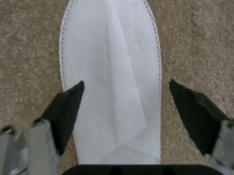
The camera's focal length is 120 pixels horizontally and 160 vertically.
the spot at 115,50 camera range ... 13.3 cm
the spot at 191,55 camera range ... 14.5 cm
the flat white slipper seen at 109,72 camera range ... 13.4 cm
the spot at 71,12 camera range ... 13.4 cm
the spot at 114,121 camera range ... 13.6 cm
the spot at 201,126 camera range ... 8.3 cm
